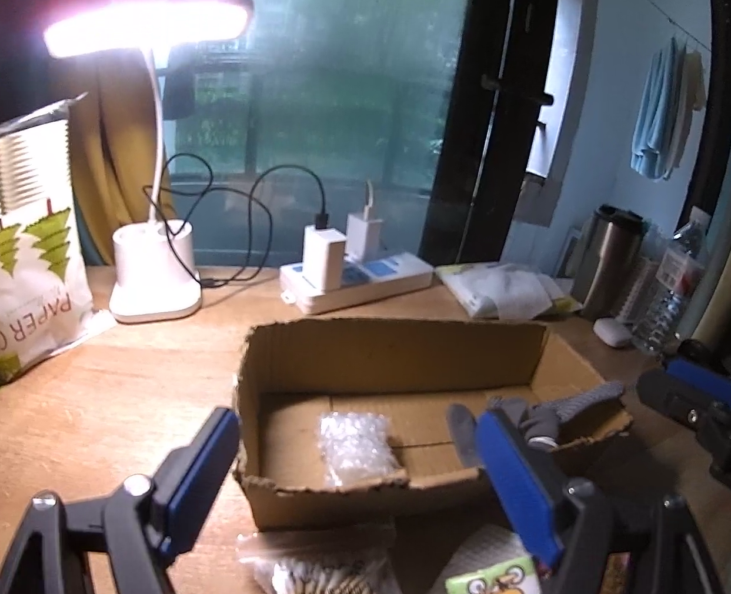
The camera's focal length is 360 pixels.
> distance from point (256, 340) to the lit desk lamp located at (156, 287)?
18.1 cm
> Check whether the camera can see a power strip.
yes
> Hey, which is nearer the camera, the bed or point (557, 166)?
bed not visible
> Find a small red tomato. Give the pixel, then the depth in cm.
no small red tomato visible
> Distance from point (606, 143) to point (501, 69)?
211.1 cm
